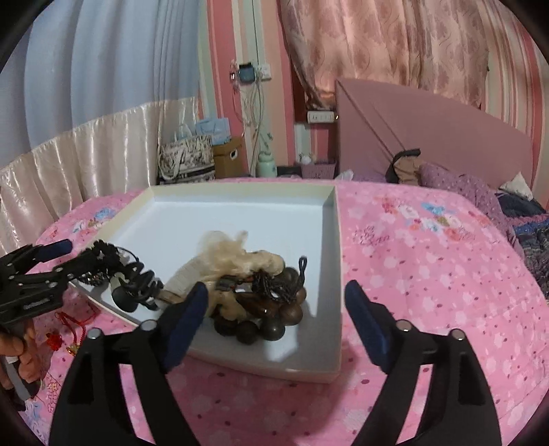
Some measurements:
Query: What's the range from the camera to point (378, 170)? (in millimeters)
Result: Around 1001 millimeters
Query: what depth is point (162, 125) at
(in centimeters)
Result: Around 72.8 centimeters
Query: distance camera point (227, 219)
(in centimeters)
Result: Around 29.0 centimeters
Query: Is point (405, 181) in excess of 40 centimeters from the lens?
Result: Yep
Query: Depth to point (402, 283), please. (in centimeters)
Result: Around 17.0 centimeters
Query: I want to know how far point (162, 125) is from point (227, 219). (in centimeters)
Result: Around 72.6 centimeters
